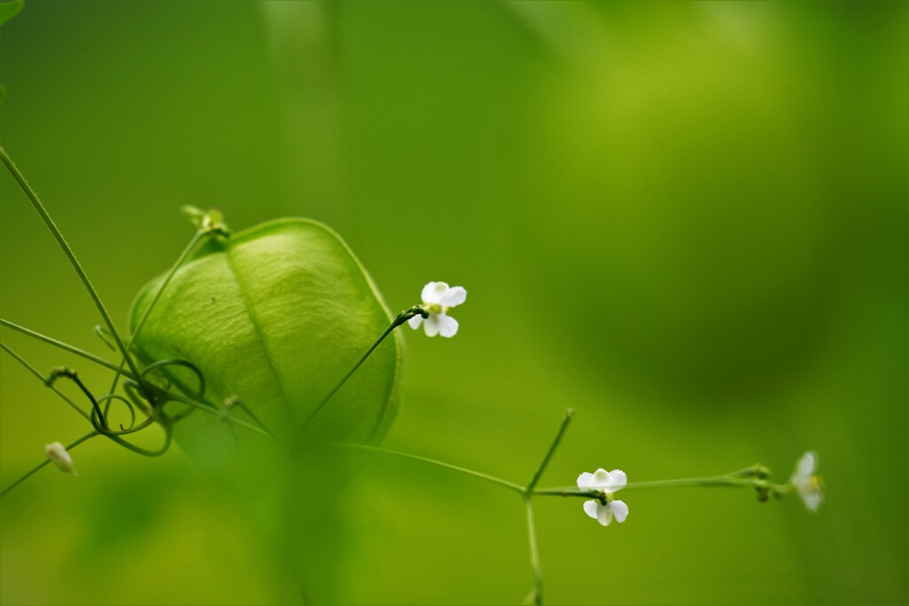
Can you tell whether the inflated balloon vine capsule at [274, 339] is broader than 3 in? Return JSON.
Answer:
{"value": false}
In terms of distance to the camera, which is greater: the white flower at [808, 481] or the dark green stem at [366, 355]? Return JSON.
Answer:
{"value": "white flower"}
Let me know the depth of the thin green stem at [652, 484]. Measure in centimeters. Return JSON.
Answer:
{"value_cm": 13.7}
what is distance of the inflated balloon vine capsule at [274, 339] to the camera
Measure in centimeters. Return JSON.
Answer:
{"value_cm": 13.8}
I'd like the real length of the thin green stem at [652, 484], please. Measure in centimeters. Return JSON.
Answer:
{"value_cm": 2.4}
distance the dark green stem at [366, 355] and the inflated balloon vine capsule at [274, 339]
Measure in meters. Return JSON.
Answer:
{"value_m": 0.016}
